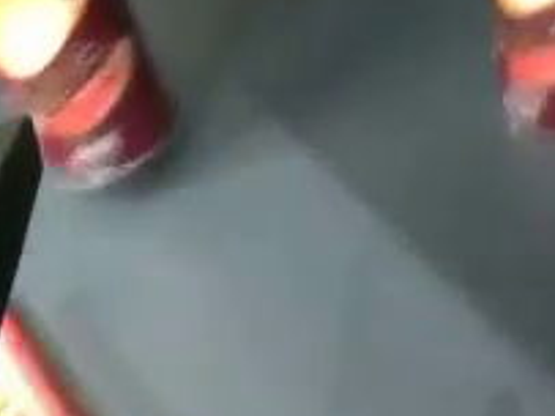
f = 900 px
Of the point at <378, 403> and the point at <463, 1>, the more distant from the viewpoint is the point at <463, 1>.
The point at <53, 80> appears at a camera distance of 34.1 centimetres.
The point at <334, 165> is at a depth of 41.7 centimetres.
